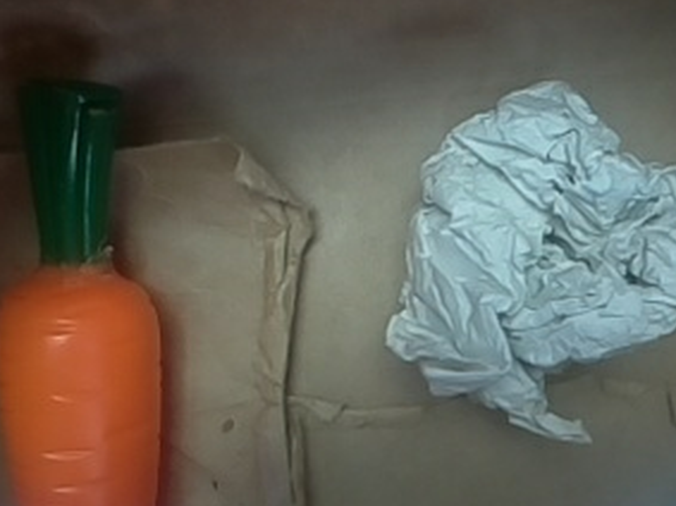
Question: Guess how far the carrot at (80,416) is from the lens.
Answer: 5.6 in

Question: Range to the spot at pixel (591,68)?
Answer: 6.7 in

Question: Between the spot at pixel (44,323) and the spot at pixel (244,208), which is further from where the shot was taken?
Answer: The spot at pixel (244,208)

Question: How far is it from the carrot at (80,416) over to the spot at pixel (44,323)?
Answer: 0.7 in

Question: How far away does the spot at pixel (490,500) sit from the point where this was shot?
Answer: 6.6 in

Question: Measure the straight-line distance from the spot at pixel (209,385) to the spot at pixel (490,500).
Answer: 2.6 in

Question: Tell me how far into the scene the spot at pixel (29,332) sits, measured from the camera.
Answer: 5.6 in

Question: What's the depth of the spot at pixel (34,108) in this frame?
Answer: 5.9 in

